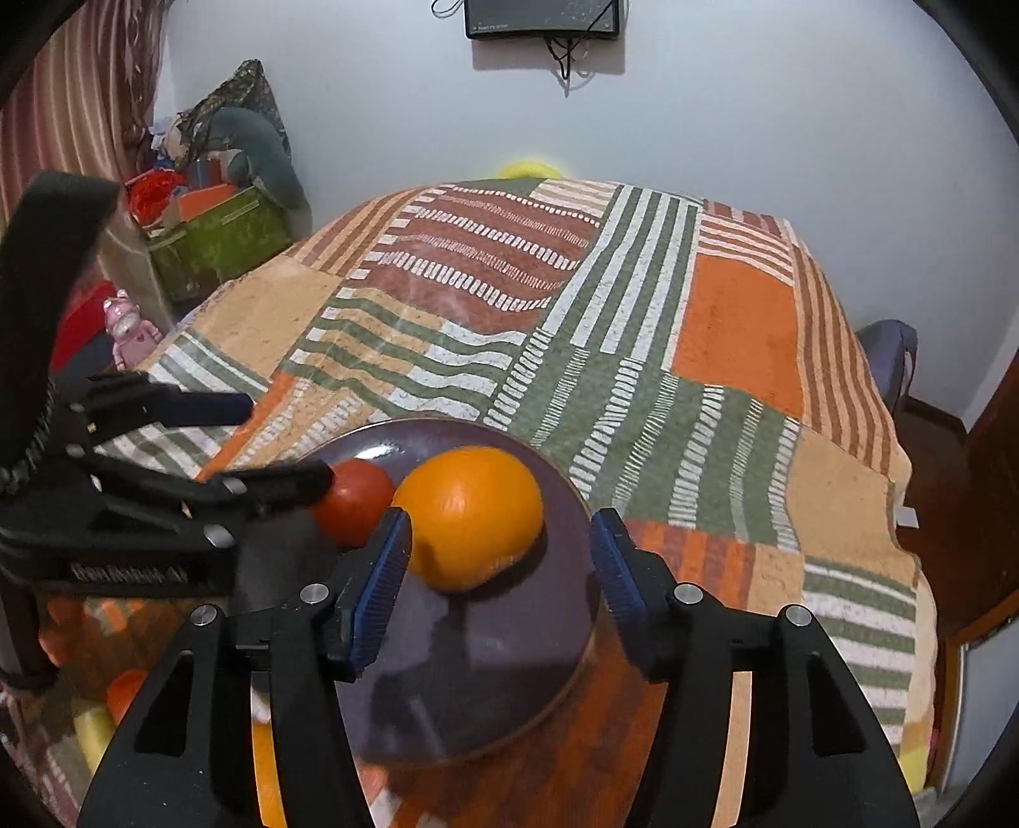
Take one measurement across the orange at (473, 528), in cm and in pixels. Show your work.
Physical span ≈ 5.5 cm
Opposite edges: (453, 449), (487, 579)
Span in the image = √((487 - 453)² + (579 - 449)²) = 134 px
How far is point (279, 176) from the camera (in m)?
1.034
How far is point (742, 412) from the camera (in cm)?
23.4
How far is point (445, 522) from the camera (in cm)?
14.3
